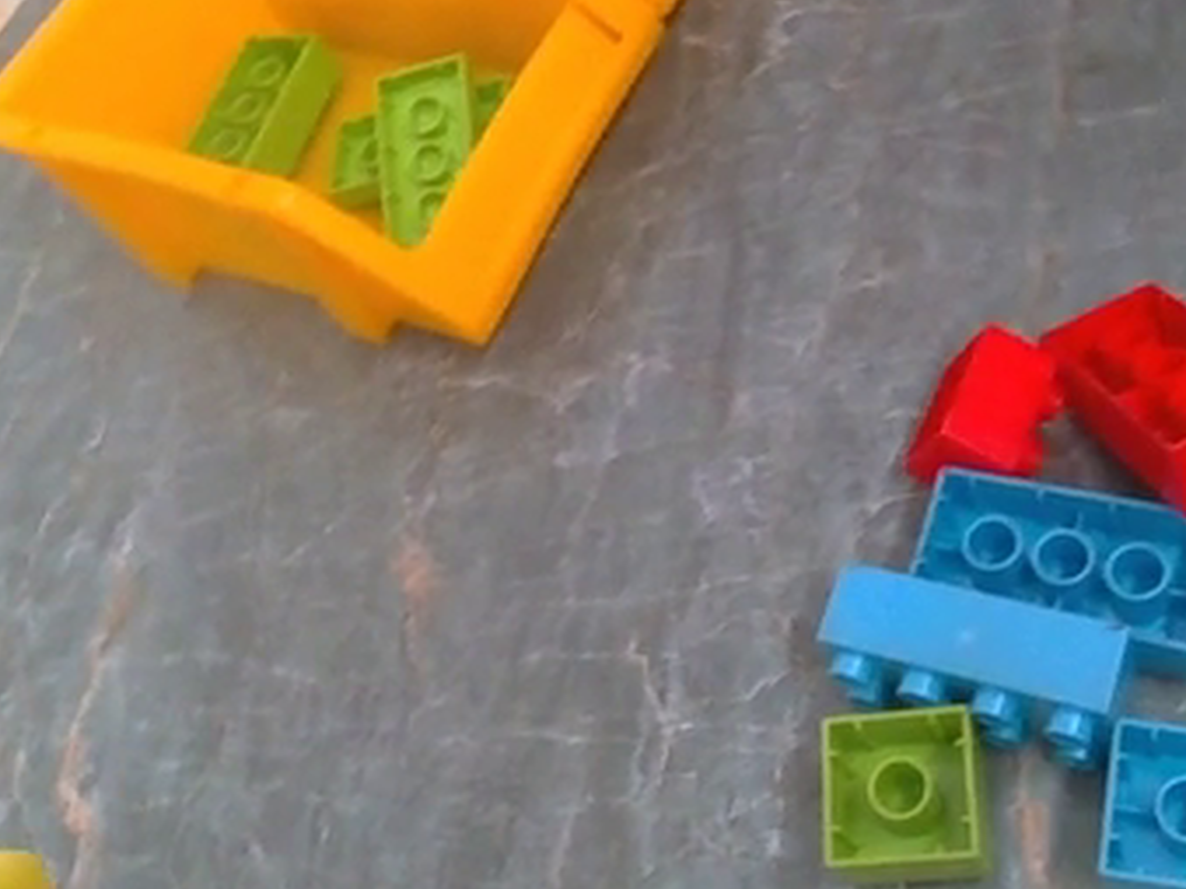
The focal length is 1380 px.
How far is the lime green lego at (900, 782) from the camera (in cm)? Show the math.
True span ≈ 3.4 cm
Edge pixels: (895, 715), (908, 879)
Span in the image = √((908 − 895)² + (879 − 715)²) = 165 px
Distance = focal length × true span / span in the image = 1380 × 3.4 / 165 = 28.4 cm
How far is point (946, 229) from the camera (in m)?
0.382
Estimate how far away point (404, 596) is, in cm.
37.8
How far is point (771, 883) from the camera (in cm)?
30.7
